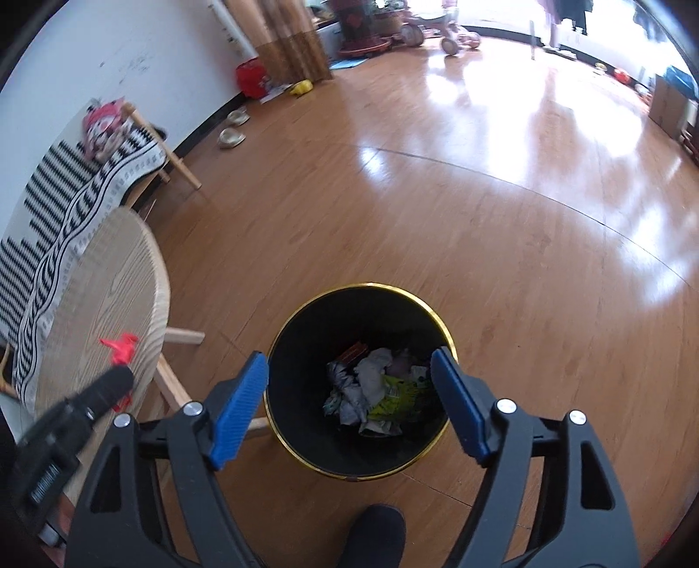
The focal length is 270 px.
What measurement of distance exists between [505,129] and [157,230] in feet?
5.59

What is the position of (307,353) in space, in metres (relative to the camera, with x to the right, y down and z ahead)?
(-0.068, 0.106, 0.410)

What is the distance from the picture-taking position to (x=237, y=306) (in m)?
0.73

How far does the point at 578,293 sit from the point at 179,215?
1606 mm

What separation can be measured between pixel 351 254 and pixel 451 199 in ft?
1.05

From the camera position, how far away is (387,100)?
1.05 meters

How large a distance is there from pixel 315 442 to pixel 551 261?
2.098ft

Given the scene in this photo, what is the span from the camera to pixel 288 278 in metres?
0.72

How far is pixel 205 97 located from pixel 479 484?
2530 mm

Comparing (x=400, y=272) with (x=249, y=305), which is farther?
(x=249, y=305)

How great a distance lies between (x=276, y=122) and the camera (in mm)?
1256

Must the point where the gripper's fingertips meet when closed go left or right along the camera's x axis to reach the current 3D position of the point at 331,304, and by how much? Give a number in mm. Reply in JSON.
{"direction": "left", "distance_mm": 28}

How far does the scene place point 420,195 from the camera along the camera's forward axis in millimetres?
718

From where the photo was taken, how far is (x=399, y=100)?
1.03 m

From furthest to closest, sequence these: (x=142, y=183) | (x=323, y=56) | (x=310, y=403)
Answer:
(x=323, y=56)
(x=142, y=183)
(x=310, y=403)

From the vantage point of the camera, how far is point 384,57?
142.9 centimetres

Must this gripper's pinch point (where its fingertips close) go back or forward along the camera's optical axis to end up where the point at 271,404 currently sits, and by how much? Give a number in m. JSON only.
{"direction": "forward", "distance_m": 0.178}

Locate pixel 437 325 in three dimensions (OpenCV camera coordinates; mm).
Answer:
(100, 45, 295)

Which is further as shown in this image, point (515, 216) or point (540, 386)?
point (515, 216)

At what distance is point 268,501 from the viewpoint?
45.4cm

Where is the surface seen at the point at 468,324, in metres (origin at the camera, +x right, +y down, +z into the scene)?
(0.248, 0.081, 0.526)

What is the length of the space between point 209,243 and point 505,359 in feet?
3.33

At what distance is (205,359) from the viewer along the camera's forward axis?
0.68m

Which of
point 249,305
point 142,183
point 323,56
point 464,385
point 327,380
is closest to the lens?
point 464,385

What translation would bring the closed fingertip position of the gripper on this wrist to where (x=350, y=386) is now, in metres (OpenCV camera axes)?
(-0.003, 0.143, 0.326)

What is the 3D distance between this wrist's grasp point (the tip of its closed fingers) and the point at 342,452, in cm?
30.4

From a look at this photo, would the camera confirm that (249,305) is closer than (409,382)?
No
